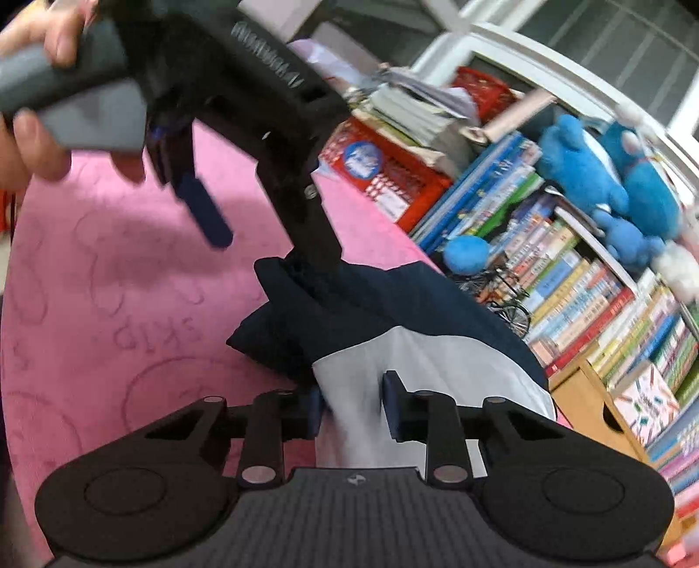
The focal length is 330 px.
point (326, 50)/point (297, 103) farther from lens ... point (326, 50)
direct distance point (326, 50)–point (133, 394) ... 63 cm
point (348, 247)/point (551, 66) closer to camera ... point (348, 247)
